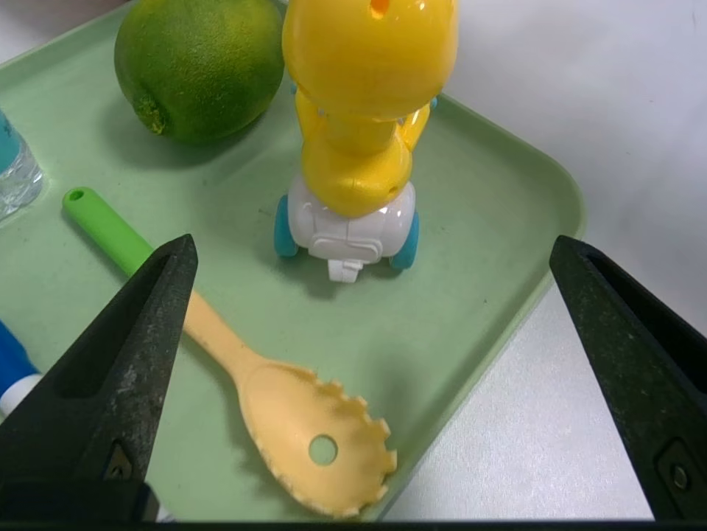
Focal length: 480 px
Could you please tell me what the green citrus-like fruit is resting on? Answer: A light green tray
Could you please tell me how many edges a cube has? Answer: Twelve edges
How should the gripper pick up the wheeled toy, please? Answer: Please grip it gently around its body and keep it steady so that it doesn't roll away.
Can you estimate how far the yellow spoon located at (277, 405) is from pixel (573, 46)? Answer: 0.285 m
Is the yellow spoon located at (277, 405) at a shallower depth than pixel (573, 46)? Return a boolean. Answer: True
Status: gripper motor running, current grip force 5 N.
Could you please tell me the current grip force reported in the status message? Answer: The reported grip force is 5 N.
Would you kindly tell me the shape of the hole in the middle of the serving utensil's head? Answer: Round
